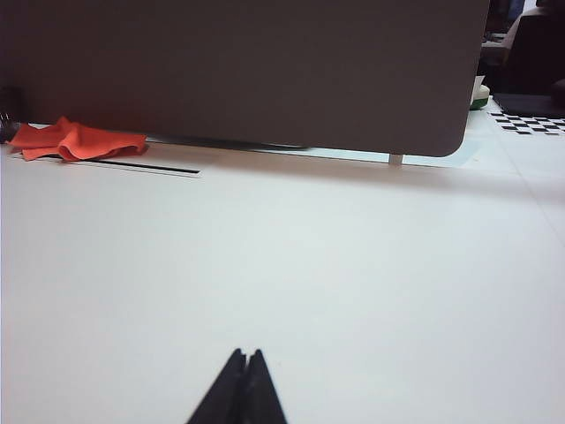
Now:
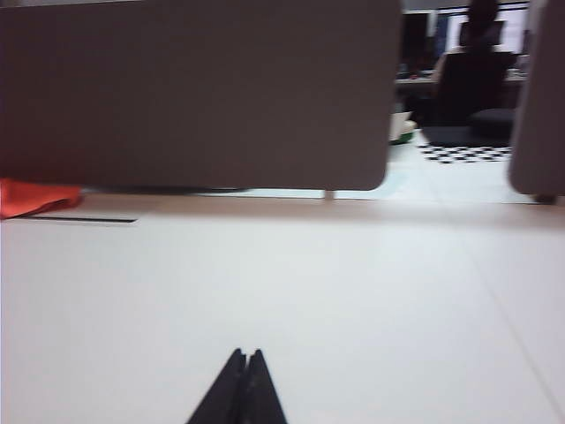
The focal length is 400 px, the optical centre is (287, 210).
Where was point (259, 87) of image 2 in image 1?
[334, 38]
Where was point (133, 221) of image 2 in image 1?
[196, 172]
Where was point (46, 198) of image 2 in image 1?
[114, 144]
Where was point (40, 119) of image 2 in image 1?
[110, 64]
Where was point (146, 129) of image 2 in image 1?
[212, 79]
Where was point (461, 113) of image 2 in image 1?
[534, 82]
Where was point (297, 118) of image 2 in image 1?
[372, 74]
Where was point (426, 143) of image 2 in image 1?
[501, 111]
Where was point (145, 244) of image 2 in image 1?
[210, 195]
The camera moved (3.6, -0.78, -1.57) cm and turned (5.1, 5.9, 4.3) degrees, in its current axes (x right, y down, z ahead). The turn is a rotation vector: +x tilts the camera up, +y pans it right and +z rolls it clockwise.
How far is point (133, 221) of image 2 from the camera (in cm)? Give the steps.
In image 1: (196, 172)
Lens distortion: small
Without the rotation = (196, 172) rotated by (-5.1, -5.9, -4.3) degrees = (151, 216)
Disparity in x = 151 - 133 = 18 px
Pixels from centre = 151 - 287 = -136 px
Depth = (focal length × move right - pixels from centre × move ahead) / disparity = (400 × 3.6 - (-136) × (-1.57)) / 18 = (1440 - 213.52) / 18 = 1226.48 / 18 = 68.1 cm
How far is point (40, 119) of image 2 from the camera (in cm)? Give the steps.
In image 1: (110, 64)
Lens distortion: small
Without the rotation = (110, 64) rotated by (-5.1, -5.9, -4.3) degrees = (54, 112)
Disparity in x = 54 - 40 = 14 px
Pixels from centre = 54 - 287 = -233 px
Depth = (focal length × move right - pixels from centre × move ahead) / disparity = (400 × 3.6 - (-233) × (-1.57)) / 14 = (1440 - 365.81) / 14 = 1074.19 / 14 = 76.7 cm
